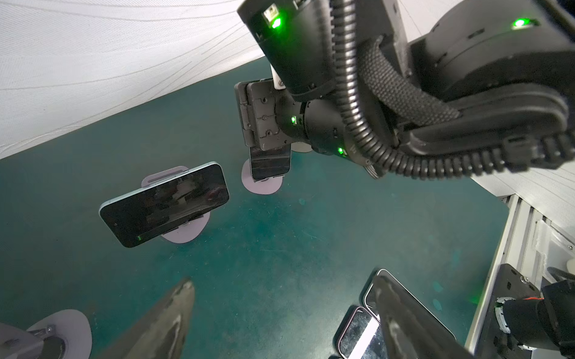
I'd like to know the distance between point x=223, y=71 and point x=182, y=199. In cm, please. 39.7 cm
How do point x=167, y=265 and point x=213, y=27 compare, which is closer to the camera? point x=167, y=265
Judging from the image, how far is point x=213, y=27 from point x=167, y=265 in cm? 47.0 cm
